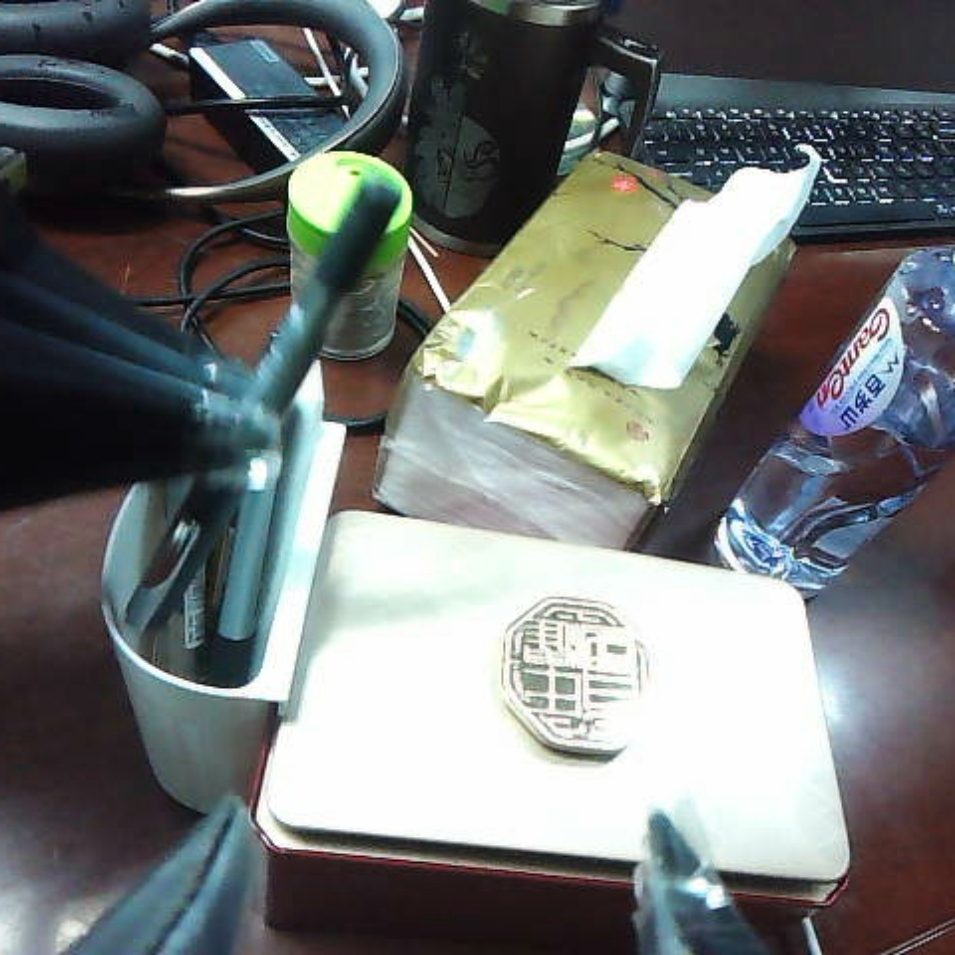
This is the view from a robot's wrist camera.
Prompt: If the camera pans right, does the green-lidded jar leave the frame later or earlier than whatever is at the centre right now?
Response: earlier

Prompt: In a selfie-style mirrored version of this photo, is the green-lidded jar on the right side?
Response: yes

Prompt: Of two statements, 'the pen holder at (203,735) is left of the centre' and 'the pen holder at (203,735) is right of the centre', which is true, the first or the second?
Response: the first

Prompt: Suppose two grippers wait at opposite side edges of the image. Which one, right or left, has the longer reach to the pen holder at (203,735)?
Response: right

